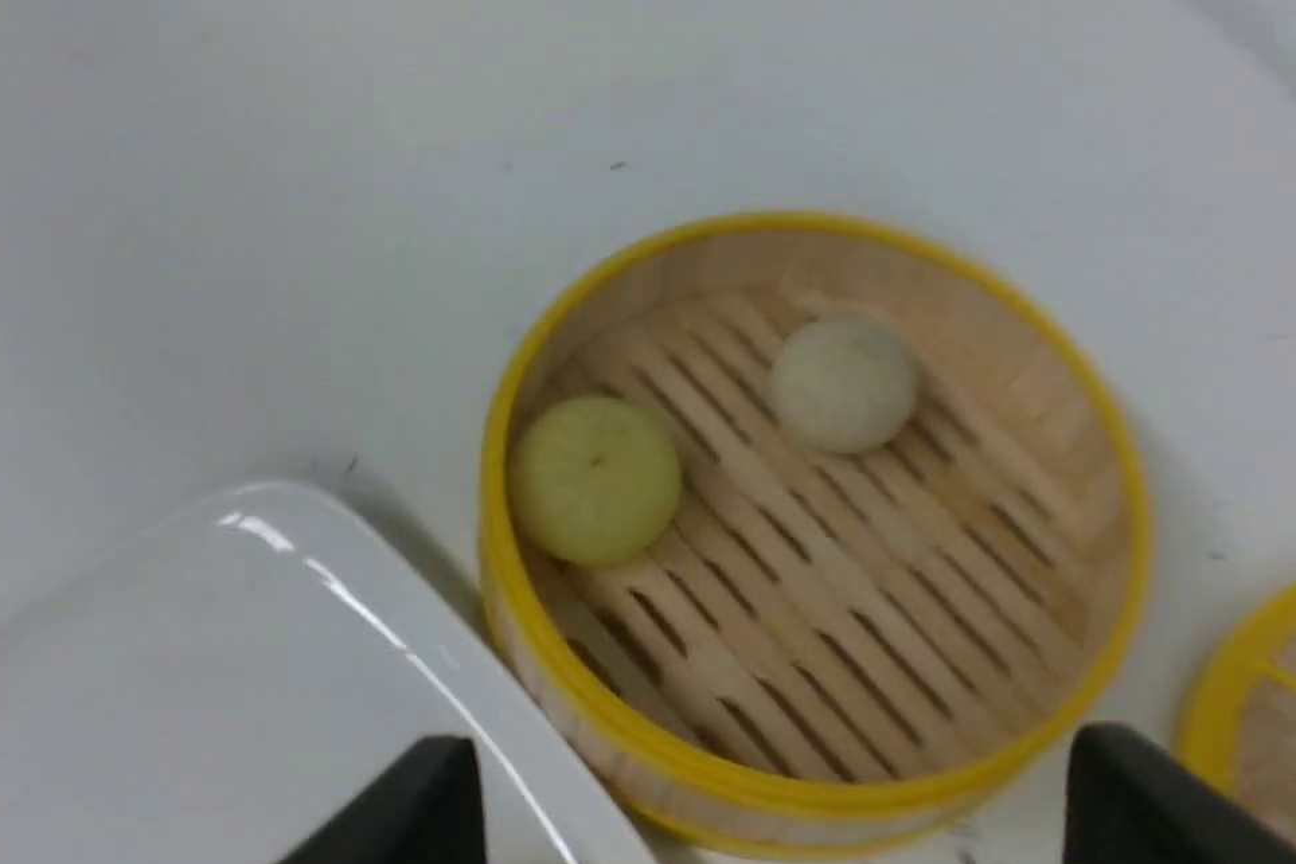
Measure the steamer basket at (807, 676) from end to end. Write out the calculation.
Physical size ≈ 21.4 cm
Endpoints: (594, 270), (1012, 773)
Apparent size = √((1012 - 594)² + (773 - 270)²) = 654 px
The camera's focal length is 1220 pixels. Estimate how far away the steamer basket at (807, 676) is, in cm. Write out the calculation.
Depth = focal length × physical size / apparent size = 1220 × 21.4 / 654 = 39.9 cm
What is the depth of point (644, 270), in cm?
43.5
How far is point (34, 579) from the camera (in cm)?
40.4
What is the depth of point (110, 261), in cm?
46.9
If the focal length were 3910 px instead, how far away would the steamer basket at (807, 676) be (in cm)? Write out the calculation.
Depth = focal length × physical size / apparent size = 3910 × 21.4 / 654 = 127.9 cm
